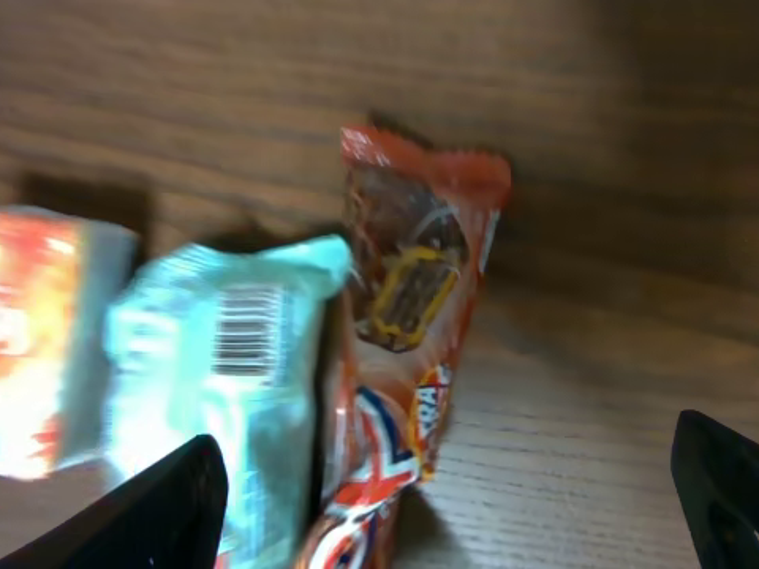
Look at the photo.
to reach the teal packet at (214, 316) do the jaws go right? Write 1 for yes and 0 for no.
Answer:
0
Let me know the depth of the snack packet at (29, 263).
Answer:
140 millimetres.
Where is the snack packet at (29, 263) vertically relative to where my hand is pointing, in the wrist camera image?
Answer:
18 millimetres up.
Is the gripper going to be short of the teal packet at (214, 316) even after moving 18 millimetres in the direction it points? Write 1 for yes and 0 for no.
Answer:
1
How much do the fingers need to go left or right to get in line with the snack packet at (29, 263)?
Answer:
112 millimetres left.
